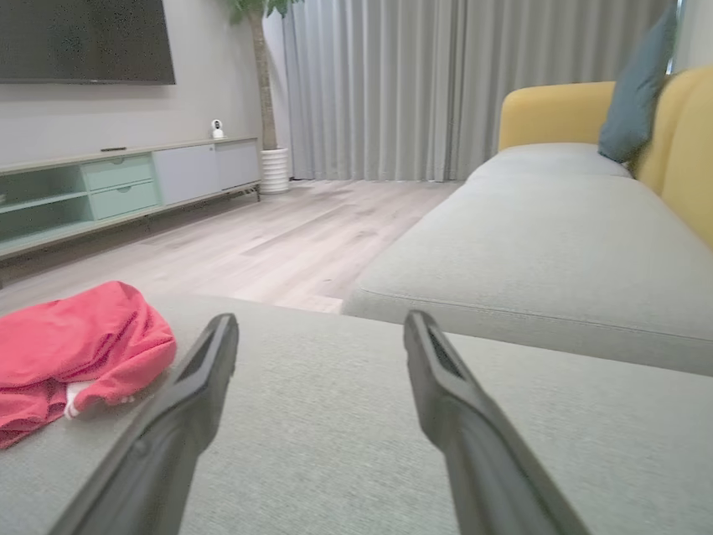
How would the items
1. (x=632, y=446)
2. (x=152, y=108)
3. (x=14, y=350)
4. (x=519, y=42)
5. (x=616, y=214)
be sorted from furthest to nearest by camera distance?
(x=519, y=42) > (x=152, y=108) > (x=616, y=214) > (x=14, y=350) > (x=632, y=446)

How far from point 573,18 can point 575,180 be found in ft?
8.13

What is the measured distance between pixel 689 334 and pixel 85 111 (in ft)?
9.17

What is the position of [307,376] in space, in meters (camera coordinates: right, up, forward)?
(-0.041, -0.092, 0.342)

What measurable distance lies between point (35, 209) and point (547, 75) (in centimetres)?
342.8

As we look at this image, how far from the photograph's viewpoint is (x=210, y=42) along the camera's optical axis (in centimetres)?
308.0

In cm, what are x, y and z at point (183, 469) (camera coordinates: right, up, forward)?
(-3.2, -3.8, 7.2)

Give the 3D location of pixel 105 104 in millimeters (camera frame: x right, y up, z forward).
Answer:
(-1495, 978, 2373)

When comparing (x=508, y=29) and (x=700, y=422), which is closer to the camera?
(x=700, y=422)

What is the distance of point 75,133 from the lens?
221.9 centimetres

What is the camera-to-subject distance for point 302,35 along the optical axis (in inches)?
151.73

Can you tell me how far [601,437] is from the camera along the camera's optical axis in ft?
0.88

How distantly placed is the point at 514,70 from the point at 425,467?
3.63 meters

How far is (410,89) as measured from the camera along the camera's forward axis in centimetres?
361.1

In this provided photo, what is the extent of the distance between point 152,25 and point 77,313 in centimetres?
283.0

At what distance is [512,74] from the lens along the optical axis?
3.31m

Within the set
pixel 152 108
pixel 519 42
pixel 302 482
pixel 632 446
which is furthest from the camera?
pixel 519 42

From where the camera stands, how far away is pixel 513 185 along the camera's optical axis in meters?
1.22

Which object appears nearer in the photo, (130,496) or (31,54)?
(130,496)

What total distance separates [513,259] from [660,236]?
309 millimetres

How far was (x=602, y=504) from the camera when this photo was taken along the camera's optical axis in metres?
0.22

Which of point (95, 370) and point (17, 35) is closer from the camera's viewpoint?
point (95, 370)

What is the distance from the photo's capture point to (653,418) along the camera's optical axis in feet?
0.94
